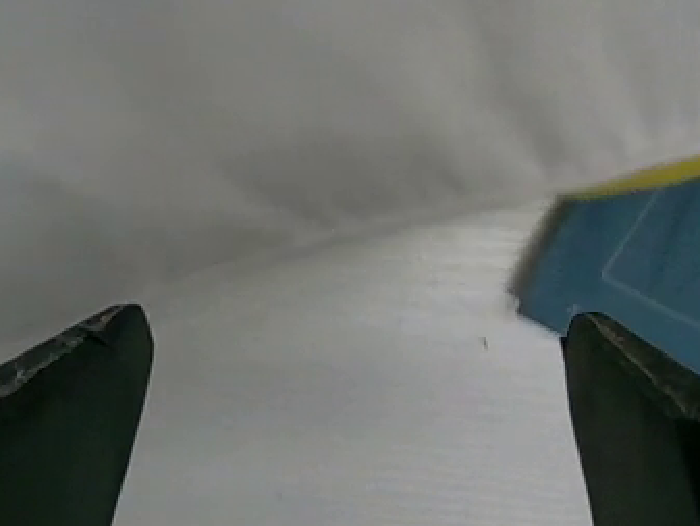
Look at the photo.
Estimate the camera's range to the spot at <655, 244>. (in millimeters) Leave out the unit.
224
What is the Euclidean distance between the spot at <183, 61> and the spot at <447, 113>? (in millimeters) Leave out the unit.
70
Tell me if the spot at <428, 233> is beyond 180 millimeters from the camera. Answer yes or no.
yes
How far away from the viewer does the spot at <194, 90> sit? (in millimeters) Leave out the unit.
213
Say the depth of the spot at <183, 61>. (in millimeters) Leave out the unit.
210
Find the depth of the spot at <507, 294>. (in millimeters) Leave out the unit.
230
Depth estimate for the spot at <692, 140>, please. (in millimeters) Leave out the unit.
214
